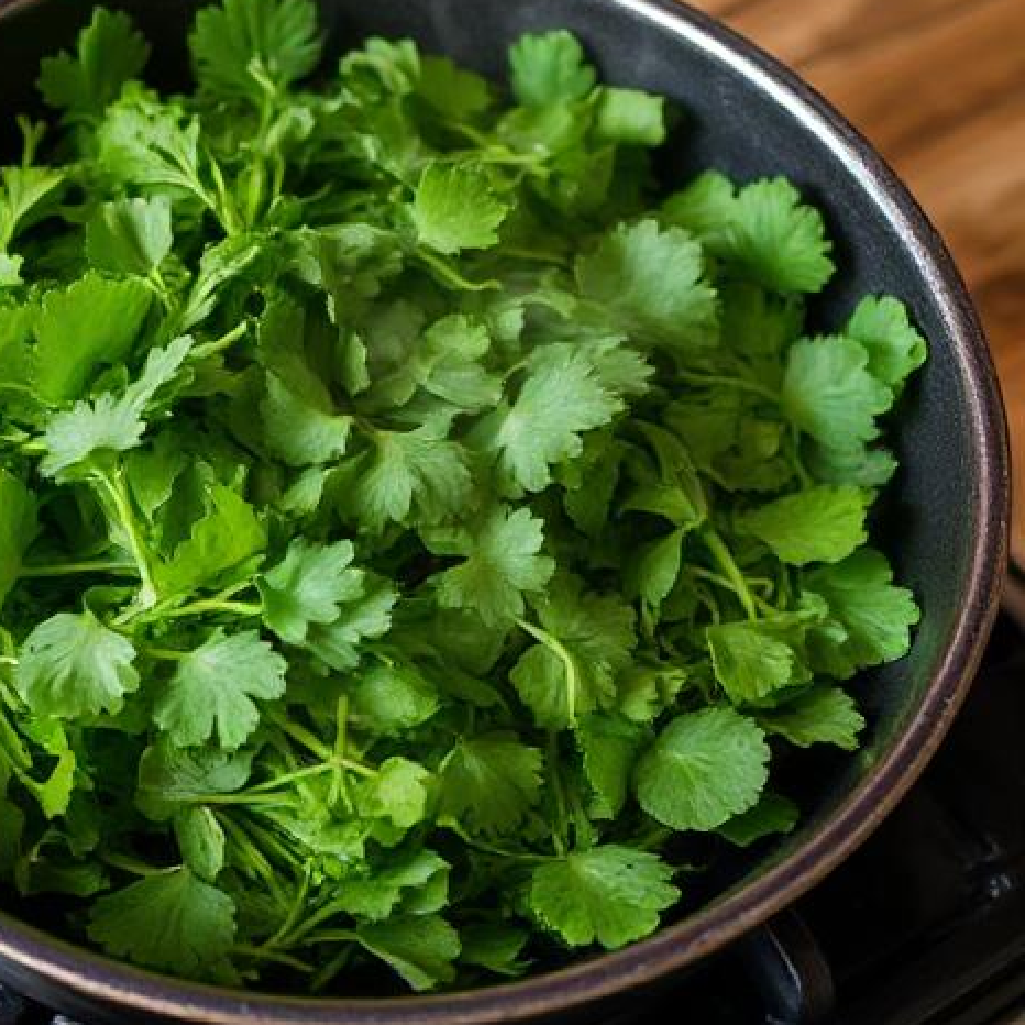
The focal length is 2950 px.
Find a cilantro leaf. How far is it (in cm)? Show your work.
Location: (757, 229)
Edge pixels: (680, 192), (832, 269)
Apparent size = sqrt((832 - 680)**2 + (269 - 192)**2) = 170 px
True size ~ 3.8 cm
Distance = focal length * true size / apparent size = 2950 * 3.8 / 170 = 65.9 cm
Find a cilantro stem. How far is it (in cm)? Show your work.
Location: (130, 531)
Edge pixels: (111, 471), (152, 603)
Apparent size = sqrt((152 - 111)**2 + (603 - 471)**2) = 138 px
True size ~ 2.7 cm
Distance = focal length * true size / apparent size = 2950 * 2.7 / 138 = 57.7 cm
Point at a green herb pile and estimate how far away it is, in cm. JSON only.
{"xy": [337, 500], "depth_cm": 59.3}
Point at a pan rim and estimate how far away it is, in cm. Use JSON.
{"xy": [287, 1008], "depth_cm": 53.6}
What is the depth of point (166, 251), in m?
0.62
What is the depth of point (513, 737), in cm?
59.5
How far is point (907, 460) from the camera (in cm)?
65.0
